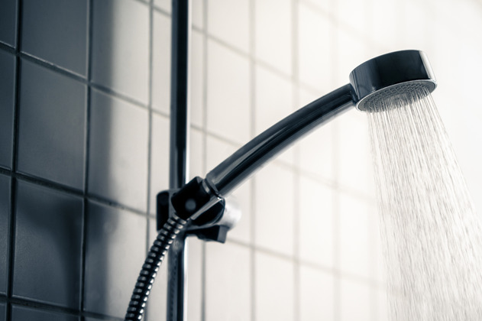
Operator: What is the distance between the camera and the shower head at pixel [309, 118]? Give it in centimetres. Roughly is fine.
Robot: Roughly 106 cm
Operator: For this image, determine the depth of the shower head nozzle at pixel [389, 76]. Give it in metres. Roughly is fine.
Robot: Roughly 1.02 m
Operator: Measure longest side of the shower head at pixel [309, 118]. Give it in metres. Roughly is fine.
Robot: Roughly 0.26 m
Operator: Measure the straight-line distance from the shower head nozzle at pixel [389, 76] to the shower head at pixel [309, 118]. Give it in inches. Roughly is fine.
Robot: Roughly 3 in
